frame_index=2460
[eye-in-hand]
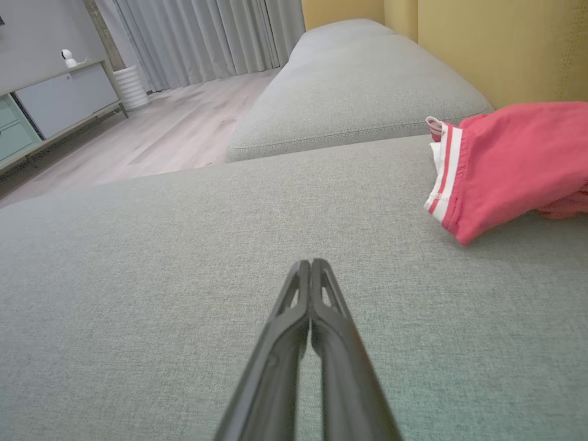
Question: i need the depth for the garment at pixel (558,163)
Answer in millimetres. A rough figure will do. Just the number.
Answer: 182

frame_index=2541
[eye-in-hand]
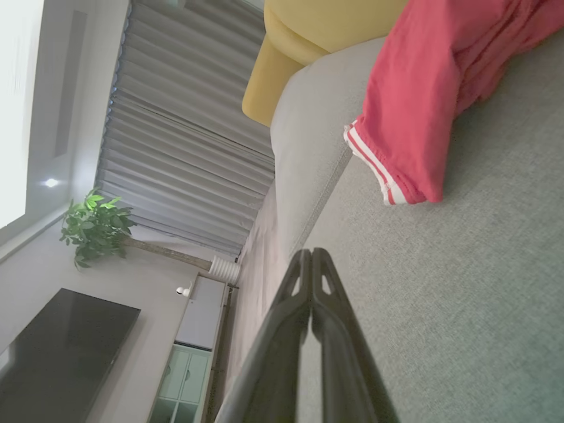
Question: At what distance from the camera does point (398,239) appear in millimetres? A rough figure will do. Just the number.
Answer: 215

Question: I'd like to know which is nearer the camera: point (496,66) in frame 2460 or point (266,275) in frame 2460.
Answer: point (266,275) in frame 2460

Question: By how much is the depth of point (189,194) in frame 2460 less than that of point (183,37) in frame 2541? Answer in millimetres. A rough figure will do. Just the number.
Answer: 2938

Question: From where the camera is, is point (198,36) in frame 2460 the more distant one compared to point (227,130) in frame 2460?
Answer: yes

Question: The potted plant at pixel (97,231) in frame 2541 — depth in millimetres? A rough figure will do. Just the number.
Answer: 3281

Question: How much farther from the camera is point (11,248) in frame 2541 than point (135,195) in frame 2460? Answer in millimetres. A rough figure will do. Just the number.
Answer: 2522

